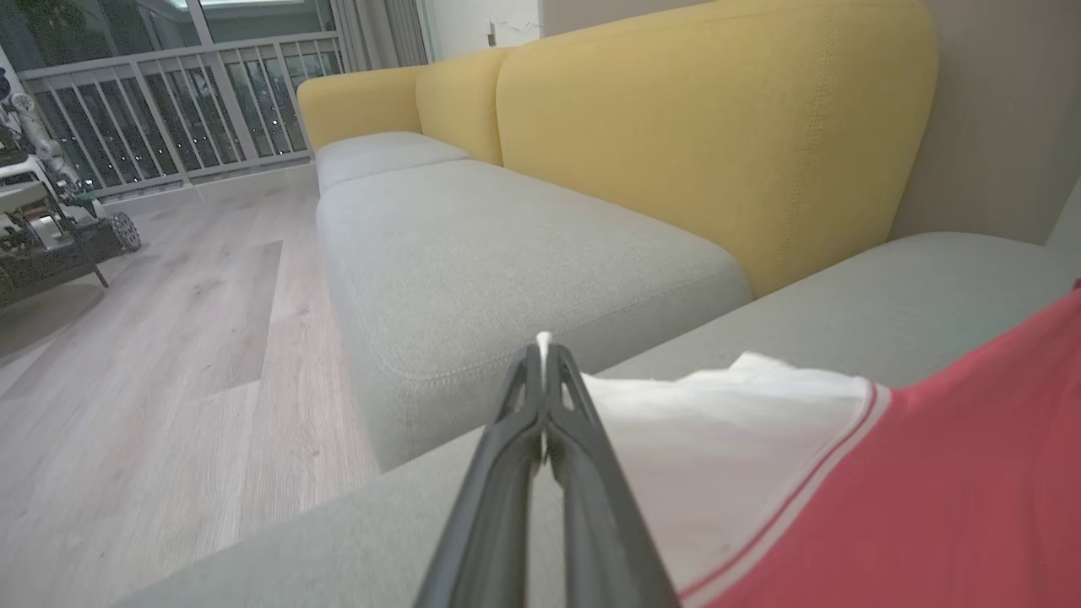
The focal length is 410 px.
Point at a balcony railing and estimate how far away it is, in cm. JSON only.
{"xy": [163, 116], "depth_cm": 276.6}
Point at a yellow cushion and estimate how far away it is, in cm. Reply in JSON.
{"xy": [726, 115], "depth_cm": 61.4}
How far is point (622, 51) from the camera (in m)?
0.799
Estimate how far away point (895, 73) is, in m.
0.524
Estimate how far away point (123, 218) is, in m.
2.088
